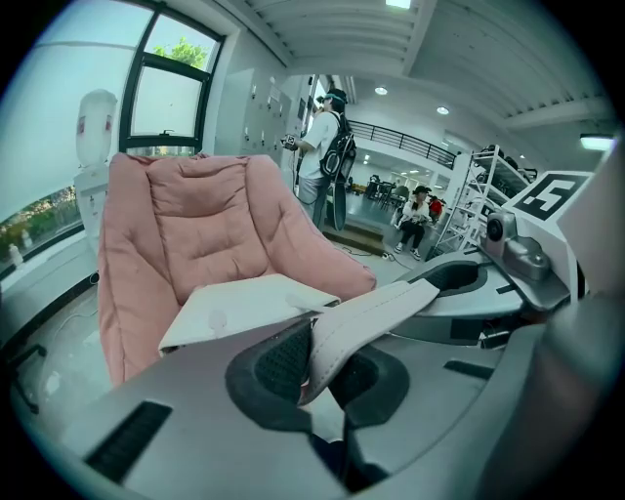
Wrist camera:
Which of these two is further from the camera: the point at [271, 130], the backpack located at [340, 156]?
point at [271, 130]

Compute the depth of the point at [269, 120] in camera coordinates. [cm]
143

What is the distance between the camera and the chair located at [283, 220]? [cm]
56

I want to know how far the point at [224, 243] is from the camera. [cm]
50

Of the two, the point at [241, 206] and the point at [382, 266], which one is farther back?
point at [382, 266]

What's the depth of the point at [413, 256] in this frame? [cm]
202

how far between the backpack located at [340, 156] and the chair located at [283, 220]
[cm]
89

